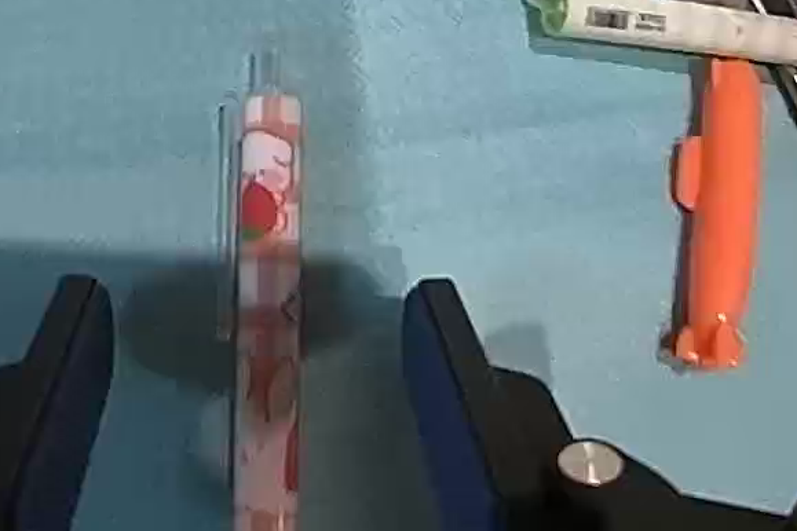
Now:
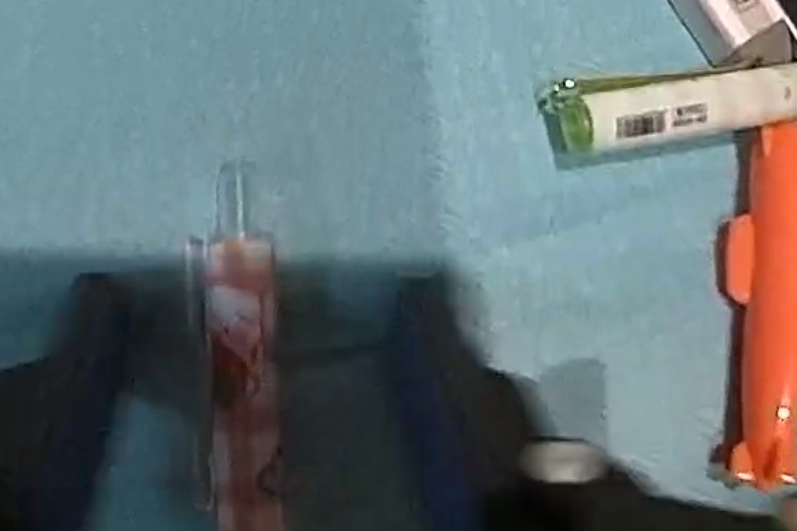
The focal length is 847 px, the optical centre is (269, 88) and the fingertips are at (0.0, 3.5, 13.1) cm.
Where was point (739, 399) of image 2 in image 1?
[686, 292]
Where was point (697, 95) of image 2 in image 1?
[658, 8]
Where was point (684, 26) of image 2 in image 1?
out of view
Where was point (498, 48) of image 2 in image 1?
out of view
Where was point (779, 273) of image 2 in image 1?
[725, 192]
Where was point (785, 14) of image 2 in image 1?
out of view
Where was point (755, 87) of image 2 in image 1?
[709, 17]
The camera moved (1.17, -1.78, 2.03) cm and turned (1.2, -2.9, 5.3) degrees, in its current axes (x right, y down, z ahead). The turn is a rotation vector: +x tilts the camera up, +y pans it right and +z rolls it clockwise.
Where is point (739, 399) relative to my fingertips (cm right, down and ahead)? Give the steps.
Same point in image 1: (686, 292)
Lens distortion: too large to triangulate
Estimated depth ≈ 12.3 cm
Right of the camera ≈ 8.2 cm
Down from the camera ≈ 5.4 cm
From the fingertips = (right, down, depth) - fingertips = (8.2, 5.4, 12.3) - (0.0, 3.5, 13.1) = (8.2, 1.9, -0.8) cm
If I closed now, would that point be between the fingertips? no
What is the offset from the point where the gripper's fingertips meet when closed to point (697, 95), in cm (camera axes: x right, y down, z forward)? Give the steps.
Same point in image 1: (658, 8)
Lens distortion: too large to triangulate
Estimated depth ≈ 13.0 cm
Right of the camera ≈ 7.2 cm
Down from the camera ≈ 0.1 cm
From the fingertips = (right, down, depth) - fingertips = (7.2, 0.1, 13.0) - (0.0, 3.5, 13.1) = (7.2, -3.4, -0.1) cm
If I closed now, would that point be between the fingertips? no
